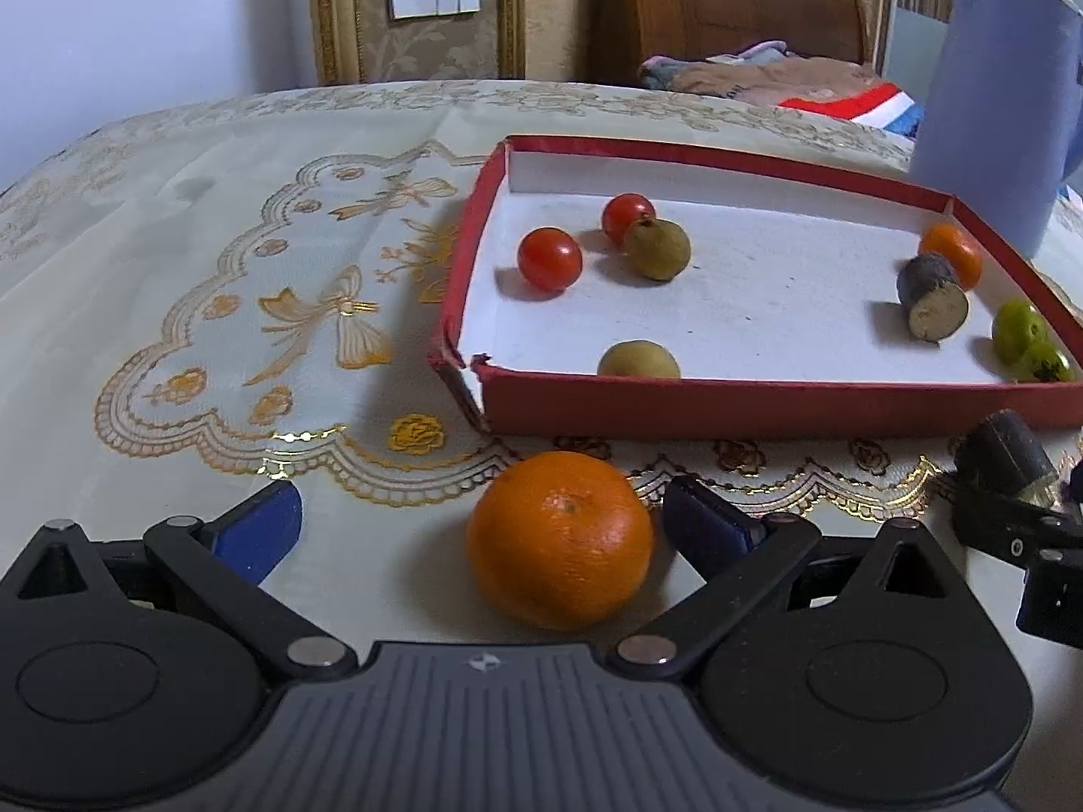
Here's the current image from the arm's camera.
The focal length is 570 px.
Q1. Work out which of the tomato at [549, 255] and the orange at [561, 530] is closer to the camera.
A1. orange

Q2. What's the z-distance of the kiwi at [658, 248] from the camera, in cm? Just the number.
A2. 23.5

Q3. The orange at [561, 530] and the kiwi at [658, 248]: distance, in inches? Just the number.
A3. 6.2

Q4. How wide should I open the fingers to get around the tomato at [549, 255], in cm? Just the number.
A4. 2.7

